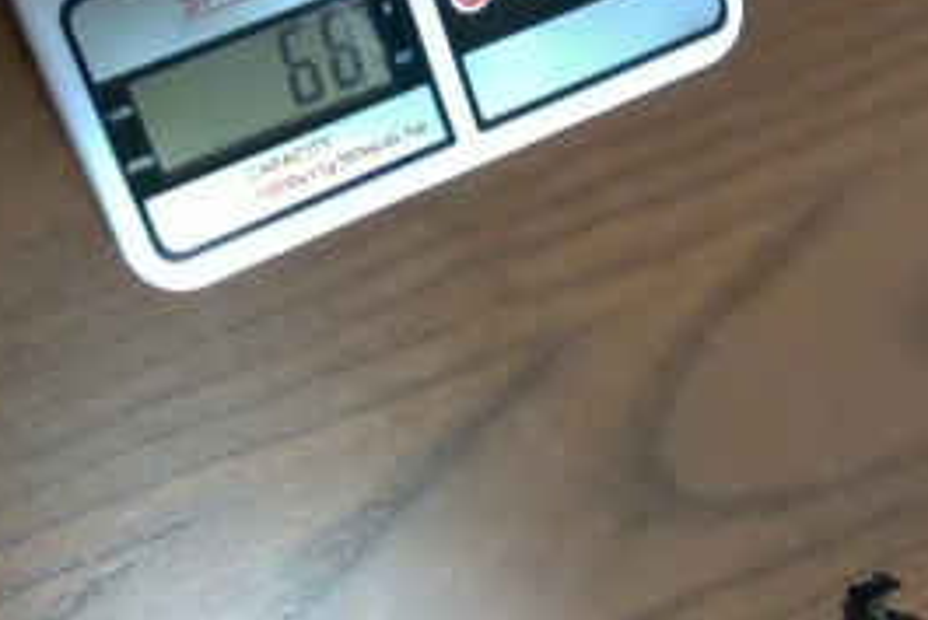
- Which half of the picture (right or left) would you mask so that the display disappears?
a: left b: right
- a
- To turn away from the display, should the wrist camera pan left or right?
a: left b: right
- b
